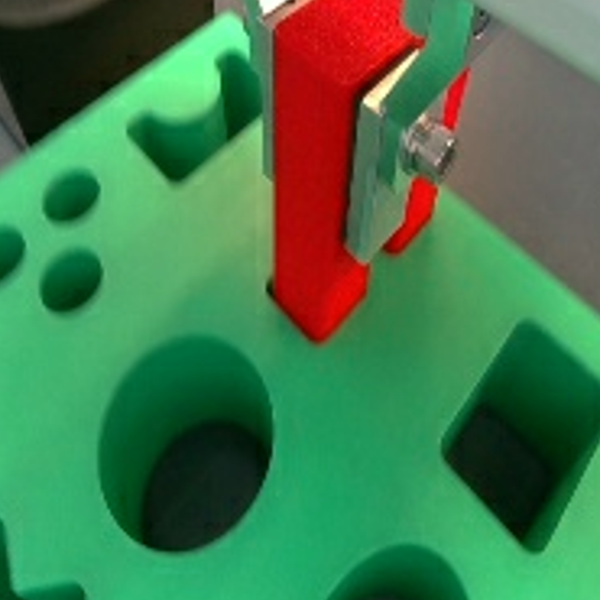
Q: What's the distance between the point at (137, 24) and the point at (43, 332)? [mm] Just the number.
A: 151
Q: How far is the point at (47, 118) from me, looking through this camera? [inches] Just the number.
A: 10.1
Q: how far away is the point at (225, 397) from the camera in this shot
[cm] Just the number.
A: 19.2
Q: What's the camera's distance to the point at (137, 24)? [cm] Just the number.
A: 26.4
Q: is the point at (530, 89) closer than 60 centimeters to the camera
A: yes
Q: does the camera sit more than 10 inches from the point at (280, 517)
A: no
